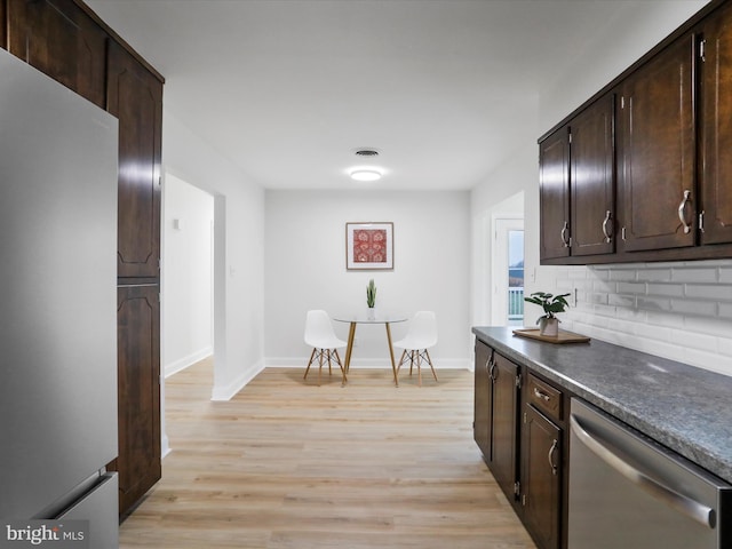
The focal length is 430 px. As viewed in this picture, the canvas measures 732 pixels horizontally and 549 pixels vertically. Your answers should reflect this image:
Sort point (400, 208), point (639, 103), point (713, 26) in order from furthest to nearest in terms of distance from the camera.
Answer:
point (400, 208)
point (639, 103)
point (713, 26)

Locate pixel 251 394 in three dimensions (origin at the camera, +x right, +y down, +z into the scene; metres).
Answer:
(-1.19, 1.23, 4.41)

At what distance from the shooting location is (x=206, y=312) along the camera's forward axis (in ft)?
21.1

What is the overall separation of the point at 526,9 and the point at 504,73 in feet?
1.91

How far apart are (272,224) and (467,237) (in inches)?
102

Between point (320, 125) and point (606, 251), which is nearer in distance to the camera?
point (606, 251)

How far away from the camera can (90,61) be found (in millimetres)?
1844

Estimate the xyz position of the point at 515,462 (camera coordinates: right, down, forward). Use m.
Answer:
(0.74, 0.93, 2.11)

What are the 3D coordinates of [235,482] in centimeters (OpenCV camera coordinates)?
(-79, 125, 257)

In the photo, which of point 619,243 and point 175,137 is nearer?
point 619,243

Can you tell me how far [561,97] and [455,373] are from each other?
12.1 ft

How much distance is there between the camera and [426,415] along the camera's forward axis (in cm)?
377

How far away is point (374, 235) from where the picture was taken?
224 inches

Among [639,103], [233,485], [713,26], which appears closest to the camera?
[713,26]

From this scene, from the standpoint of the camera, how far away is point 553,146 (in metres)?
2.36

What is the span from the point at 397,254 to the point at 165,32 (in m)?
4.04

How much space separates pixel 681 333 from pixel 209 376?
187 inches

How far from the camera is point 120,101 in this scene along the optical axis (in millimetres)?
2049

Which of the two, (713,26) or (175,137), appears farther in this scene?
(175,137)

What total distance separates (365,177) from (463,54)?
2441mm

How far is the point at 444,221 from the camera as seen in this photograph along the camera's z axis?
569 centimetres

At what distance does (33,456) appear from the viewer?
88 centimetres

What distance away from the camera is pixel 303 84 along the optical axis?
250 centimetres
